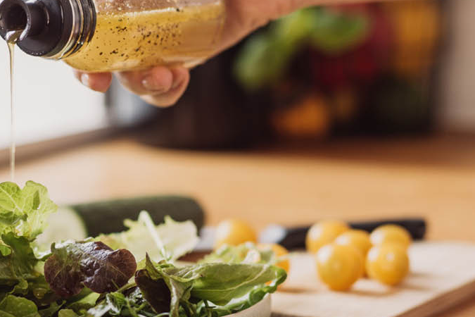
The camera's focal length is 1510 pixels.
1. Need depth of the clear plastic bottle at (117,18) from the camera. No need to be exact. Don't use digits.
Eighty-seven centimetres
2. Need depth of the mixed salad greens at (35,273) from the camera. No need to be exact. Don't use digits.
Eighty centimetres
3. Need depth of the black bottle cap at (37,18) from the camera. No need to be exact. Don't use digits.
Eighty-three centimetres
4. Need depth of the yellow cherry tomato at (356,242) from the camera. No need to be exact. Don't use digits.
One hundred one centimetres
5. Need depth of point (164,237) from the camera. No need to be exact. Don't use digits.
Ninety-six centimetres
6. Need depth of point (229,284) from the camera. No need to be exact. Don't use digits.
Eighty-one centimetres
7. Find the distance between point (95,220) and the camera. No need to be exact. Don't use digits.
One hundred four centimetres
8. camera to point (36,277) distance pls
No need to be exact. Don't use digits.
Eighty centimetres
